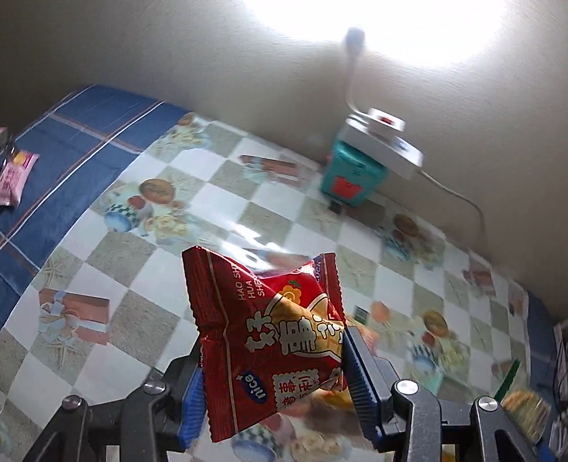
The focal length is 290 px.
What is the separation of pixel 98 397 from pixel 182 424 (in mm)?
218

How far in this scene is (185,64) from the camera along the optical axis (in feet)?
1.343

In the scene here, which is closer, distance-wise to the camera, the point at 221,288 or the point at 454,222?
the point at 221,288

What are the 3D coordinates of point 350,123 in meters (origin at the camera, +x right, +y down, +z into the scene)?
(0.089, -0.145, 0.359)

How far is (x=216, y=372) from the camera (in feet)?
0.277

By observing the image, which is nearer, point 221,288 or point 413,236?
point 221,288

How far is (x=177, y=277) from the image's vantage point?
0.947 ft

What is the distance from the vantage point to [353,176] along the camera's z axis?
38.9 centimetres

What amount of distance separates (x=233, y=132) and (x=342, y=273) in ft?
0.944

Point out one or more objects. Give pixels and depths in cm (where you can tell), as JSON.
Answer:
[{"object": "table", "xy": [129, 261], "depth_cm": 28.1}, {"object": "red snack packet", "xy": [274, 341], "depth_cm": 9.3}, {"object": "green-edged wrapper", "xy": [522, 401]}]

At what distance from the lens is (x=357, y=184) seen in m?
0.397

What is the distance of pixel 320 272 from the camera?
5.33 inches

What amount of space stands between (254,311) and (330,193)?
1.179 feet

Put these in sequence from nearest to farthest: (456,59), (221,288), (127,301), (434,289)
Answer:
(221,288)
(127,301)
(456,59)
(434,289)

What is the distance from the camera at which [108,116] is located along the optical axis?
1.352ft

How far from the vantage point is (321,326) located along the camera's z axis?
0.099 meters

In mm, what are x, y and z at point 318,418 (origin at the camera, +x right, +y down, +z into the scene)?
(36, 186, 242)
